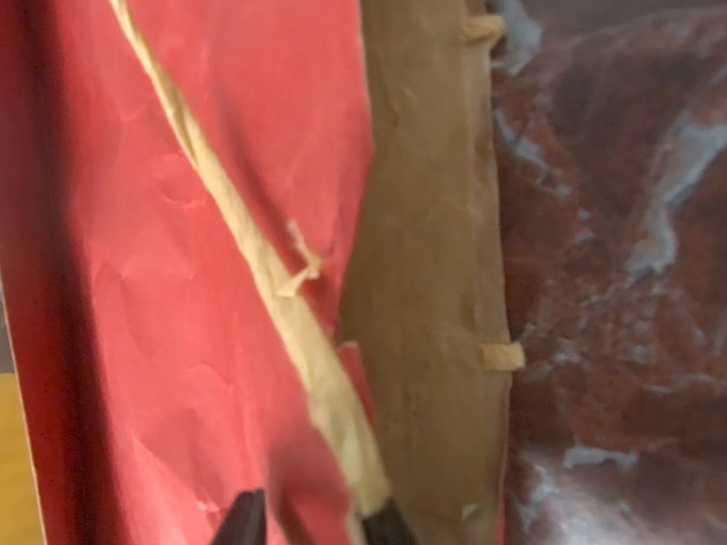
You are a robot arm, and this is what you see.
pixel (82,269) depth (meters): 0.148
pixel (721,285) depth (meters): 0.091
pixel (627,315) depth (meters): 0.100
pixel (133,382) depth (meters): 0.140
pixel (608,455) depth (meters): 0.104
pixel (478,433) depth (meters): 0.114
